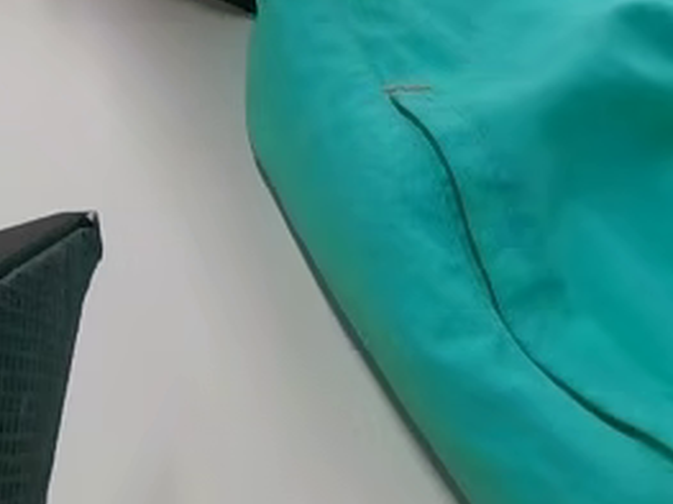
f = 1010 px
Q: Checking: how far is the spot at 612,113 from my camera right now? I need it in m.
A: It's 0.204m away.
Q: Which of the two, the spot at 236,287 or the spot at 34,492, is further from the camera?
A: That would be the spot at 236,287.
Q: Depth of the spot at 380,16 from the viewer? I need it in m.
A: It's about 0.222m away.
Q: How far off is the spot at 380,16 from the spot at 612,113? I need it in m.
A: About 0.056m, straight-line.
Q: What's the length of the vector from the spot at 236,287 to the spot at 359,298? I need it in m.
A: ~0.026m
Q: Let me know the depth of the spot at 359,298. I need it in m.
A: 0.186m from the camera.
